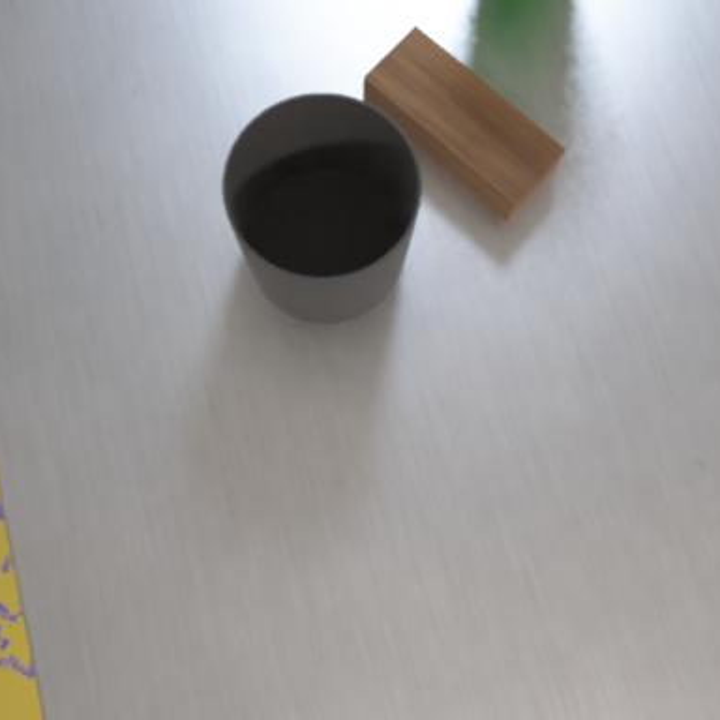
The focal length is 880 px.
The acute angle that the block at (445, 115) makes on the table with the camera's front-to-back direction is 52 deg.
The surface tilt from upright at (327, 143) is 1 deg.
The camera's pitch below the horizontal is 79 deg.
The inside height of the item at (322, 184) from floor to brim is 6.9 centimeters.
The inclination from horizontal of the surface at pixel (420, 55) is 0 deg.
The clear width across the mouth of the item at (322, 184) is 7.5 centimeters.
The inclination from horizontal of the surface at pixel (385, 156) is 89 deg.
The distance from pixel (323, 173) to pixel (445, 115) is 6.2 centimeters.
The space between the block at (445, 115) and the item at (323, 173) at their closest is 3.0 centimeters.
